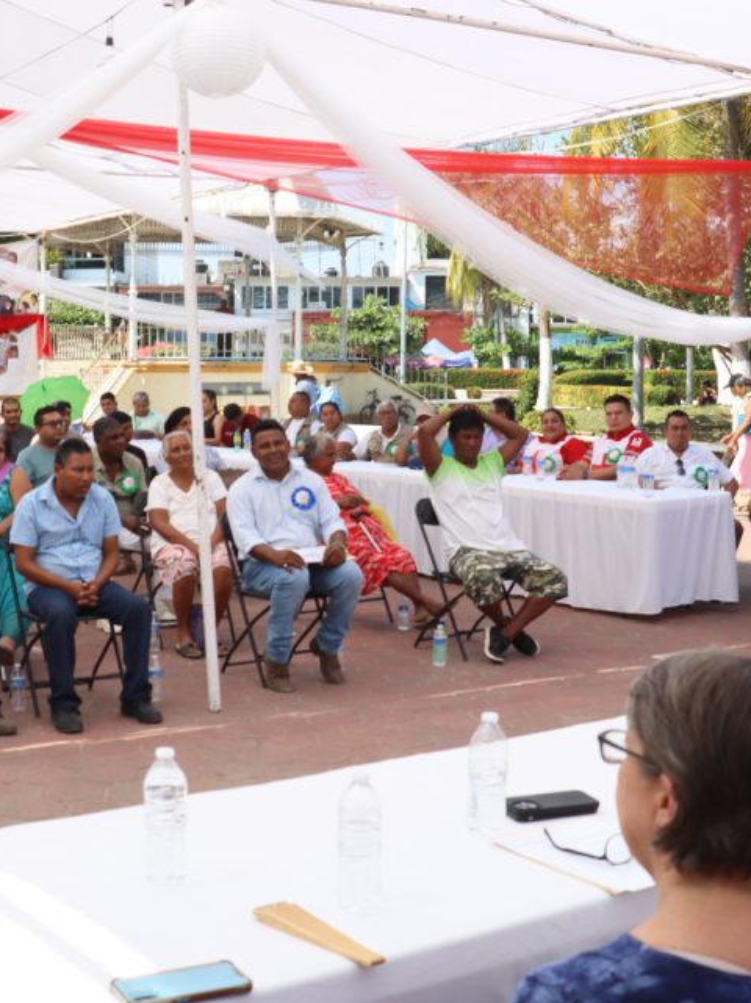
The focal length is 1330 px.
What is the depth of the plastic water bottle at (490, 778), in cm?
285.8
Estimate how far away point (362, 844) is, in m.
2.459
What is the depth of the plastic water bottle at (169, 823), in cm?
253.5
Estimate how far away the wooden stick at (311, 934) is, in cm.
218.8
